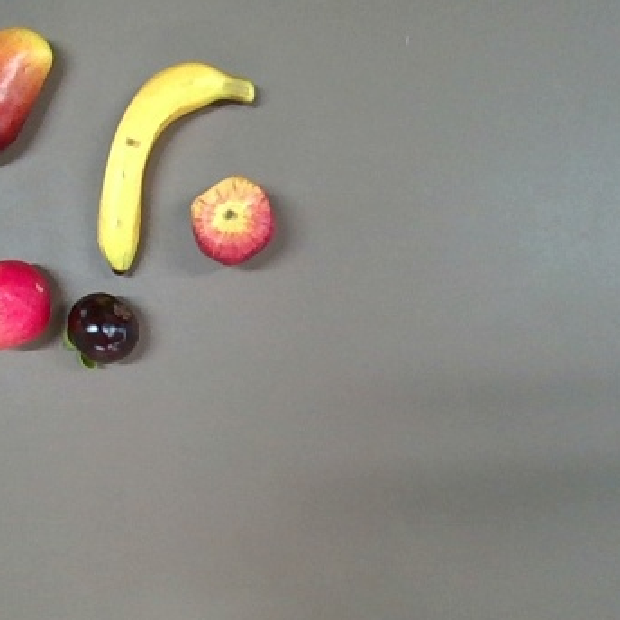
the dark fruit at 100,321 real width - 5.9 centimetres.
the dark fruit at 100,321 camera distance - 58.1 centimetres.
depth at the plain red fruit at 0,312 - 57.4 centimetres.
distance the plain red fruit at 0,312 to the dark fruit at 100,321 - 8.1 centimetres.
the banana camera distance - 56.7 centimetres.
